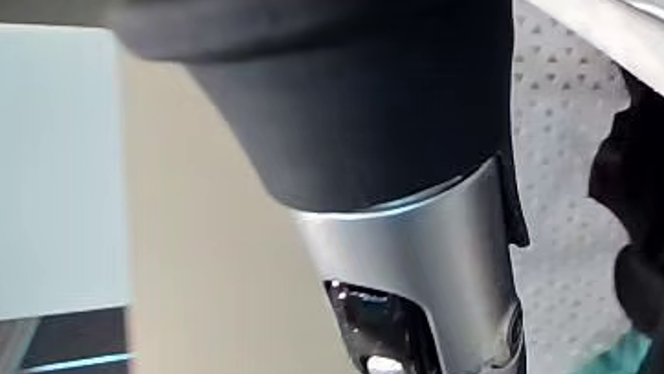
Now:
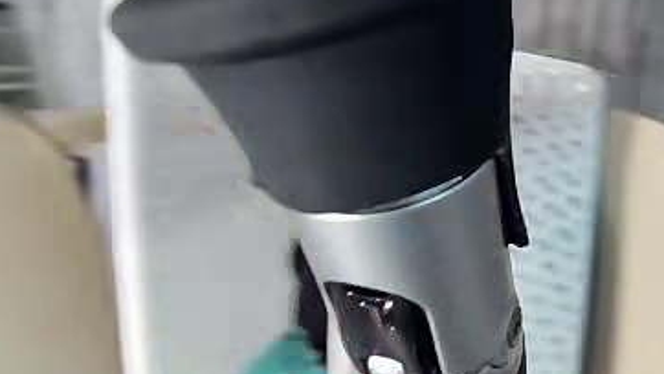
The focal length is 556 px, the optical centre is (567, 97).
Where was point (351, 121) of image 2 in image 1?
on the gripper
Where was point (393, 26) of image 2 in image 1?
on the gripper
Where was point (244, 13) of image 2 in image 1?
on the gripper
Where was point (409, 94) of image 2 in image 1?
on the gripper
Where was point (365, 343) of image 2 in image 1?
on the gripper
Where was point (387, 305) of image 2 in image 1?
on the gripper
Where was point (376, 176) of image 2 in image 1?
on the gripper
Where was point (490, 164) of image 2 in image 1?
on the gripper
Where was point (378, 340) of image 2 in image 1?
on the gripper
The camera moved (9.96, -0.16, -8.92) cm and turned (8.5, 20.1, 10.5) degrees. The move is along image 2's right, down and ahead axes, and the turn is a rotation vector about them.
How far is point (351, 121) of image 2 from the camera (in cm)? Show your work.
In image 1: it moves with the camera, so can't triangulate
Depth ~ 5.8 cm
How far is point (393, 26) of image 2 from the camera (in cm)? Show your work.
In image 1: it moves with the camera, so can't triangulate
Depth ~ 5.4 cm
